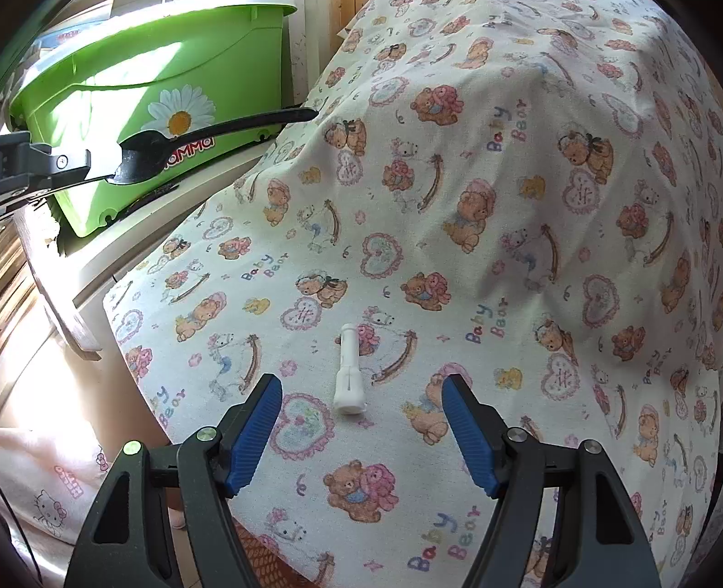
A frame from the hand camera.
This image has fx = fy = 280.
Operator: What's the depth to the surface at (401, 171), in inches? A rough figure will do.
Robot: approx. 7 in
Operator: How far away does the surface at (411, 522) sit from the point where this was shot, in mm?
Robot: approx. 92 mm
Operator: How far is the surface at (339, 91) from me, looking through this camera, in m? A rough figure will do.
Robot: approx. 0.25 m
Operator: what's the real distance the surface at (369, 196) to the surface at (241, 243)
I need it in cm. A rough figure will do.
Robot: approx. 12 cm
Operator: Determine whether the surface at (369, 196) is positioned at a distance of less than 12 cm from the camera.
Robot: no
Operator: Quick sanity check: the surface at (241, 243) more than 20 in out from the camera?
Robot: no
